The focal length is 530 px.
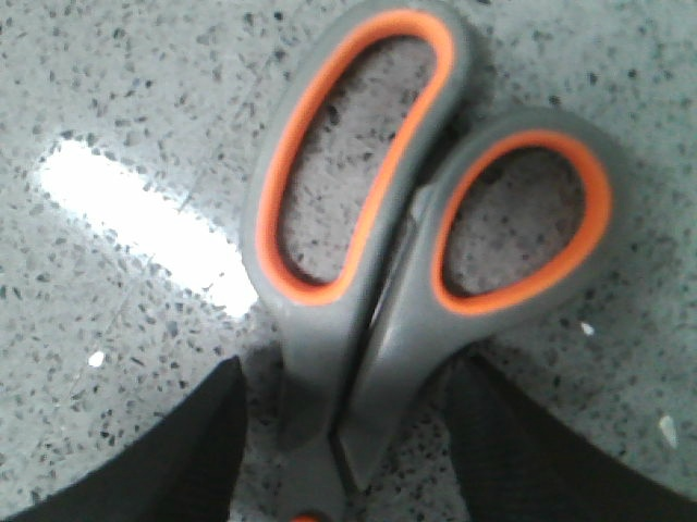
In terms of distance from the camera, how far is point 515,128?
10.5 cm

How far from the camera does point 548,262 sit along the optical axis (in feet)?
0.372

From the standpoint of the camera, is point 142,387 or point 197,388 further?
point 142,387

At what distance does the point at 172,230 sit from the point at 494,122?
75 mm

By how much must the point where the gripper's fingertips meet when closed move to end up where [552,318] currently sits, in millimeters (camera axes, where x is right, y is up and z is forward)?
(43, 17, 1)

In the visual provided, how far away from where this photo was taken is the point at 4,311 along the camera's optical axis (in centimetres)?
12.7

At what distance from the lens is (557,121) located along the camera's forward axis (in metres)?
0.105

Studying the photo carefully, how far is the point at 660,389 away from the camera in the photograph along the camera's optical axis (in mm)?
121

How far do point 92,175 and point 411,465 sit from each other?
9.9 cm

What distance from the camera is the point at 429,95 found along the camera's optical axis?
10.7cm

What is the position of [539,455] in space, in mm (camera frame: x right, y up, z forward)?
(26, -28, 74)

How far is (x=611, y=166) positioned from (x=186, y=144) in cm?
9.1

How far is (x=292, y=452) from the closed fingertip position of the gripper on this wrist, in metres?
0.019

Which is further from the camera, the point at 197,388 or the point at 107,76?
the point at 107,76

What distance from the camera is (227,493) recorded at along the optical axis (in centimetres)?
9.6

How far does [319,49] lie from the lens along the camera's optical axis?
113mm

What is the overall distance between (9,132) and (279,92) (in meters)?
0.063

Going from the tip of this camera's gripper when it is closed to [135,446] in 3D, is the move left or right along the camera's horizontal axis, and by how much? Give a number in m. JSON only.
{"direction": "left", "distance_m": 0.033}

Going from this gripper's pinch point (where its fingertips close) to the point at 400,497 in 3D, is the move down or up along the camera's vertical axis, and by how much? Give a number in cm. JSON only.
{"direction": "down", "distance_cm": 2.6}

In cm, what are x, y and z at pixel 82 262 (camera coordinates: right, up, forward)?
(-6.3, -0.3, 12.6)

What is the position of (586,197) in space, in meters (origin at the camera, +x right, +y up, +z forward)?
(0.048, 0.011, 0.109)

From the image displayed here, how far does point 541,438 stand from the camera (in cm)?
7.9

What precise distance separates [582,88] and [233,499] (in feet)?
0.354

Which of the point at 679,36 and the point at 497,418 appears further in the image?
the point at 679,36

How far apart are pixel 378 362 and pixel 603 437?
0.056 meters
